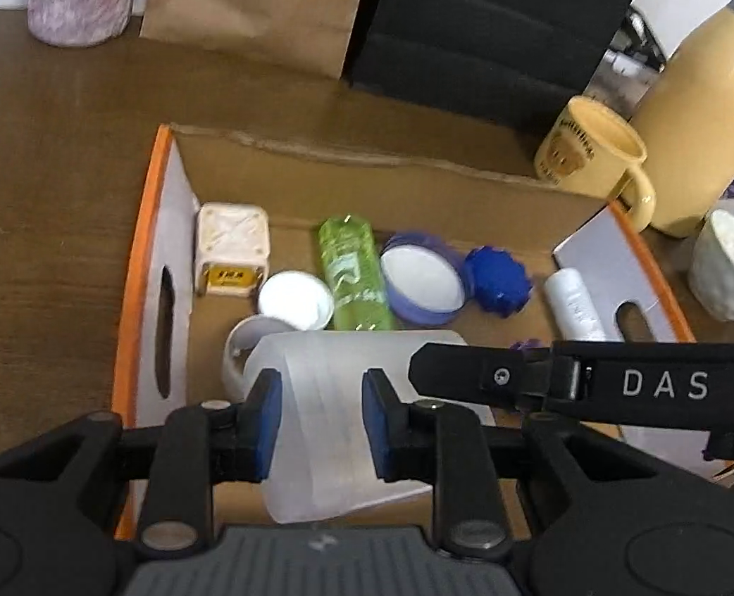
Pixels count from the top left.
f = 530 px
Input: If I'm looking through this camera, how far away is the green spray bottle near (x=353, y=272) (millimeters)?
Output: Looking through the camera, the green spray bottle near (x=353, y=272) is about 300 millimeters away.
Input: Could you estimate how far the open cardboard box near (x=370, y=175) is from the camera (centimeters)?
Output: The distance between the lens and the open cardboard box near (x=370, y=175) is 32.3 centimeters.
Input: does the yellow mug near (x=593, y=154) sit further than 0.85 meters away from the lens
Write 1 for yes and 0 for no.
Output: 0
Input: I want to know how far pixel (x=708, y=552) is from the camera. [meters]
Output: Looking through the camera, pixel (x=708, y=552) is about 0.052 meters away.
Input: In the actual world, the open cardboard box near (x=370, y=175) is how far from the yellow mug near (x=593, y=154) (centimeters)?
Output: The yellow mug near (x=593, y=154) lies at a distance from the open cardboard box near (x=370, y=175) of about 24.5 centimeters.
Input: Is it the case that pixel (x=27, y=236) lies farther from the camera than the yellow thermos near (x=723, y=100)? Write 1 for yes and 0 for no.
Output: 0
